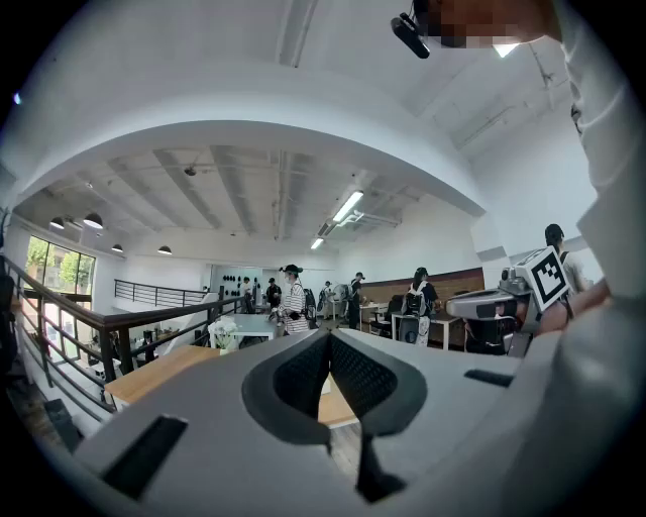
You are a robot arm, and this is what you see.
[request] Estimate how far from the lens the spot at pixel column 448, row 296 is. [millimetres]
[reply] Approximately 2354 millimetres.
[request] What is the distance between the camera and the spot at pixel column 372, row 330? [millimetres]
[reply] It's roughly 3808 millimetres from the lens.
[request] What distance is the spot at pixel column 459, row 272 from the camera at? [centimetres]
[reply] Roughly 219 centimetres from the viewpoint.
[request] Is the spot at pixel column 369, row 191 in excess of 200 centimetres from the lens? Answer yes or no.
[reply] Yes.
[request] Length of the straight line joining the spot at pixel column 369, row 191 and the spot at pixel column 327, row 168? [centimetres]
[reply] 94 centimetres
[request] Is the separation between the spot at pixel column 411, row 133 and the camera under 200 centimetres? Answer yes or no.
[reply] Yes.
